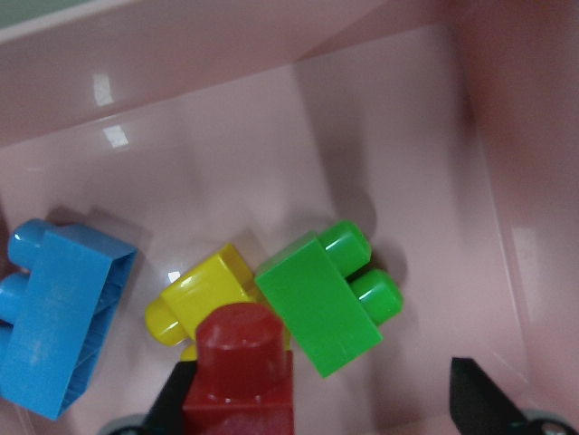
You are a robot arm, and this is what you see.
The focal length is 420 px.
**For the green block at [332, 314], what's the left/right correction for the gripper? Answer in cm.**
right by 0.9 centimeters

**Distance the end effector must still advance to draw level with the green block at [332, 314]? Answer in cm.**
about 5.3 centimeters

